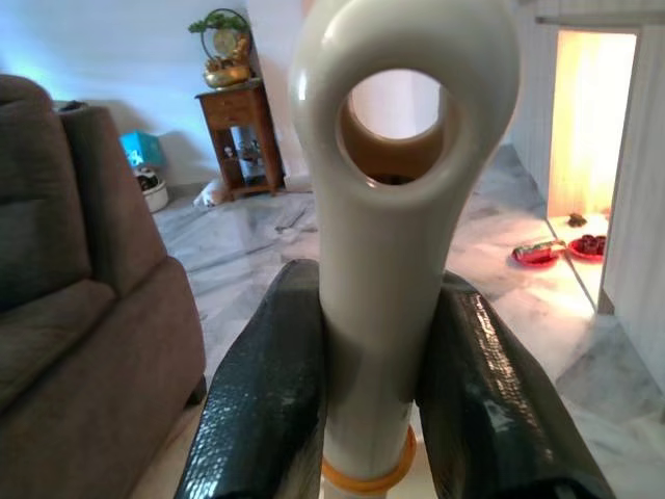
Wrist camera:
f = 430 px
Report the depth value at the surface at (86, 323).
80.4 cm
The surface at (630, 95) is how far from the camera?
98.4 cm
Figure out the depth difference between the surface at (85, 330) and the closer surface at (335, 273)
73.6 cm
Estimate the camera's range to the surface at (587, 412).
95.8 cm
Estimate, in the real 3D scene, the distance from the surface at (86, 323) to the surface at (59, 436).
20.5 cm
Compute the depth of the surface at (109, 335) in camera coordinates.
83.5 cm
